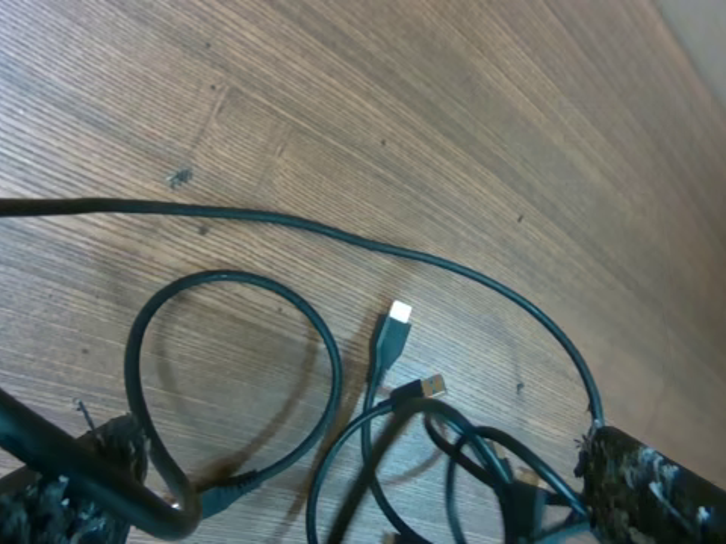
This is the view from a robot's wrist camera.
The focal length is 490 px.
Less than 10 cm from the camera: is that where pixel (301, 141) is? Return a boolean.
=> False
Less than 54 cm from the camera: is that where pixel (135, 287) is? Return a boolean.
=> True
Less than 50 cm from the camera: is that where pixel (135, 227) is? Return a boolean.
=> True
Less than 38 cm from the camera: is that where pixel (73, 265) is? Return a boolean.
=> True
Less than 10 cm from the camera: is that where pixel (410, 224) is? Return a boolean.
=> False
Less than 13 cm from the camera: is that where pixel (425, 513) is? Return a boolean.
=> False
